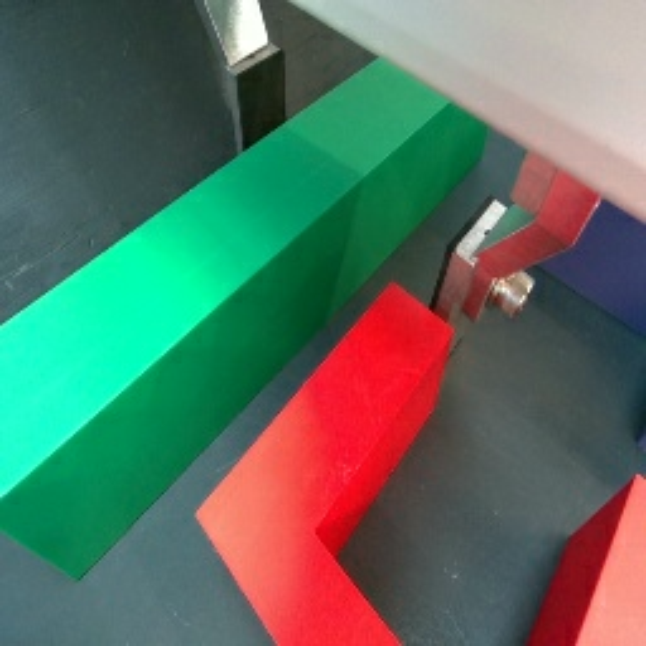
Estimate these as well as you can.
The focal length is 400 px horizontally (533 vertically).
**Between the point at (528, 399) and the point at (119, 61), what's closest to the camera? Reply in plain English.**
Looks like the point at (528, 399).

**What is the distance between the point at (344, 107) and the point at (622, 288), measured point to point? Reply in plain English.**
Estimated: 10.5cm.

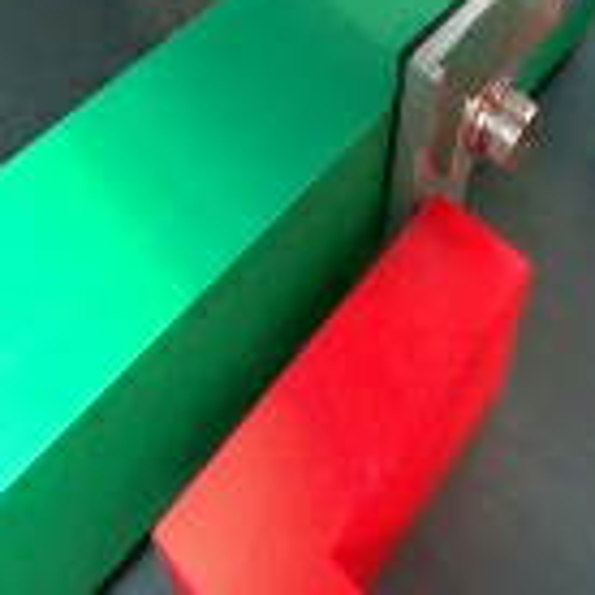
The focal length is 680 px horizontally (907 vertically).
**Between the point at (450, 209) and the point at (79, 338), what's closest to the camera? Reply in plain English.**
Looks like the point at (79, 338).

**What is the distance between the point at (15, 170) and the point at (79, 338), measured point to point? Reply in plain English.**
Estimated: 3.2cm.

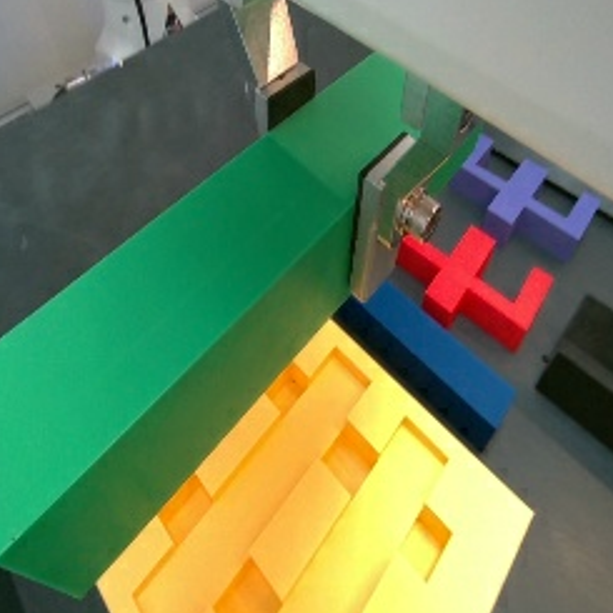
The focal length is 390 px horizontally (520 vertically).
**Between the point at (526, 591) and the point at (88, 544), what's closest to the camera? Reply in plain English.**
Looks like the point at (88, 544).

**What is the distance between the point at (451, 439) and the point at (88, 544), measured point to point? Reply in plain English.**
Estimated: 26.7cm.

